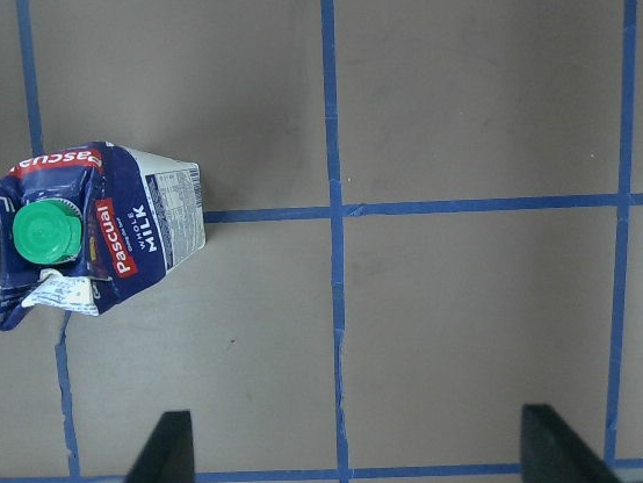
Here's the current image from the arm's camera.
### by how far is the green cap at (47, 228) above or below the gripper axis in the wrist cam image
Use a full sentence.
For the arm to point straight at the green cap at (47, 228), its up/down shift in the gripper's own frame is 4.5cm up.

### What's the approach-axis offset to the green cap at (47, 228) from the fingertips? Use a full sentence.
Depth-wise, along the approach, the green cap at (47, 228) lies in front of the fingers by 10.5cm.

### how much left or right till im lined up with the green cap at (47, 228)
Use a full sentence.
I need to move sideways to line up with the green cap at (47, 228), and the move is 14.0cm left.

